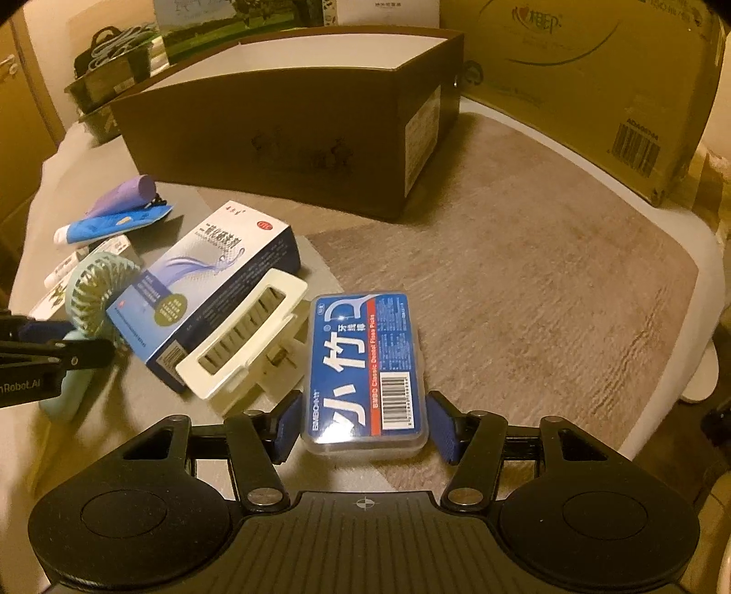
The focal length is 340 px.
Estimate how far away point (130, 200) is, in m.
0.25
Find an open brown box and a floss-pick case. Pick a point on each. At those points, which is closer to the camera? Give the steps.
Open brown box: at (297, 137), depth ≈ 22.0 cm
Floss-pick case: at (366, 366), depth ≈ 13.7 cm
Comparison: 13.7 < 22.0
Closer to the camera: floss-pick case
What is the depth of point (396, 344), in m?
0.14
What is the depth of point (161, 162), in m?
0.30
